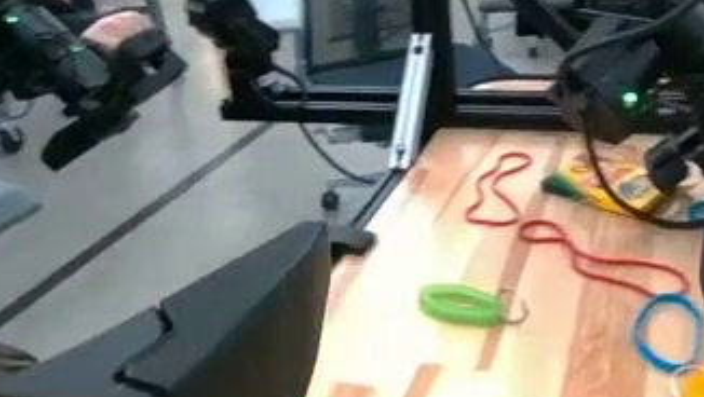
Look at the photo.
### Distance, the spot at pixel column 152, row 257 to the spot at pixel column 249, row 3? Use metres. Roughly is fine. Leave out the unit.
1.7

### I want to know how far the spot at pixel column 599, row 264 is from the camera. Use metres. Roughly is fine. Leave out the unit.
0.5

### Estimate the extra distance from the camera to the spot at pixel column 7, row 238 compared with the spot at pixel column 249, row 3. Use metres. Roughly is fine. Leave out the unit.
1.8

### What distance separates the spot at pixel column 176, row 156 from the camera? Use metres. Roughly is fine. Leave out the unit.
3.1

